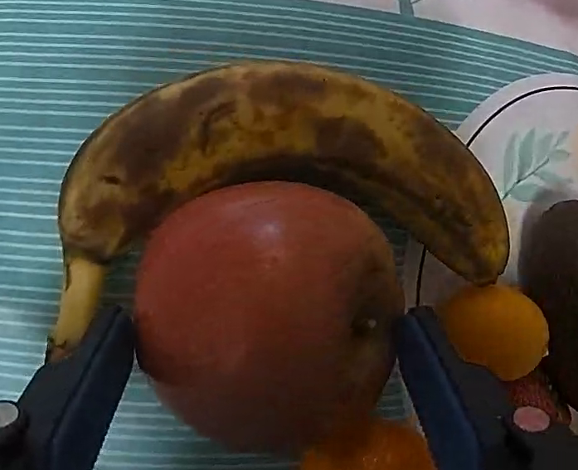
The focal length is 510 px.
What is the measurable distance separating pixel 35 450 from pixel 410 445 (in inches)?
3.92

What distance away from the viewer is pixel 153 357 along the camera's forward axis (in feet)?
0.356

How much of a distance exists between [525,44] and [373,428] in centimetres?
17.0

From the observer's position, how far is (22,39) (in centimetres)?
14.7

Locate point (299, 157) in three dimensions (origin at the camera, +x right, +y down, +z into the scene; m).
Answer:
(0.003, -0.021, 0.138)

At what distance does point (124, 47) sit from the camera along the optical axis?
0.156m

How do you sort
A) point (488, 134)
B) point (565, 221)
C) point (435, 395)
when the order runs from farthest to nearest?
point (488, 134) > point (565, 221) > point (435, 395)

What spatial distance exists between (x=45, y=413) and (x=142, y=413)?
2.90 inches

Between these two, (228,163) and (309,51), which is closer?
(228,163)

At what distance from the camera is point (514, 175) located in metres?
0.186

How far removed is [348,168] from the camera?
0.467 ft

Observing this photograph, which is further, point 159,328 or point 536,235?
point 536,235

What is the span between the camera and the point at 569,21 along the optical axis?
206 millimetres

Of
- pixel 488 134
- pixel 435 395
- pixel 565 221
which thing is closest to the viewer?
pixel 435 395

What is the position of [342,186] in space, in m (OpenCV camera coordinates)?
(0.016, -0.014, 0.150)

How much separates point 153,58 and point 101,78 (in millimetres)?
18

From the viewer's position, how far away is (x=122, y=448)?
0.471ft

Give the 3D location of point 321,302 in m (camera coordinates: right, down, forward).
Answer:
(0.007, 0.014, 0.104)

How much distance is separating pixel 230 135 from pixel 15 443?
0.299ft

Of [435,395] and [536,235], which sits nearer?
[435,395]

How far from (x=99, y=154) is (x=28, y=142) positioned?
0.128 ft

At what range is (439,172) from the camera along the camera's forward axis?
5.72 inches

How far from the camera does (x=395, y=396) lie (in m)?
0.166
